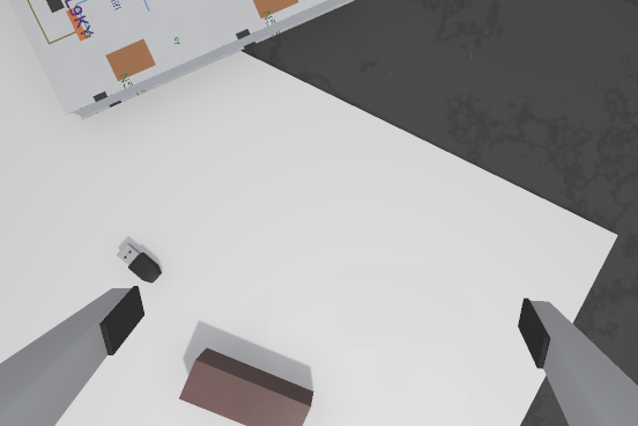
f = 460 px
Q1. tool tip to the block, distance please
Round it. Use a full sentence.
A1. The straight-line distance between the gripper tips and the block is 9 inches.

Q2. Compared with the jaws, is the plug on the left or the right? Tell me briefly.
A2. Measured against the claw, the plug lies left.

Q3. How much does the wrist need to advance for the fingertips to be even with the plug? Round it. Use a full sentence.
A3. The approach depth from the fingertips to the plug is about 8 inches.

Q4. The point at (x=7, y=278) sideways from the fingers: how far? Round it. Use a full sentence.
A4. To line the gripper up with the point at (x=7, y=278), it needs to move 10 inches to the left.

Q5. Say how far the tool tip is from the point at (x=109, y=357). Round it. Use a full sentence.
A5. The gap between the jaw tips and the point at (x=109, y=357) is about 12 inches.

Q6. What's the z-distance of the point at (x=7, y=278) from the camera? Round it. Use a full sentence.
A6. The distance from the camera to the point at (x=7, y=278) is 14 inches.

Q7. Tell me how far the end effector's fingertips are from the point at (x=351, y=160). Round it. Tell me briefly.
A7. The point at (x=351, y=160) lies roughly 9 inches from the fingertips.

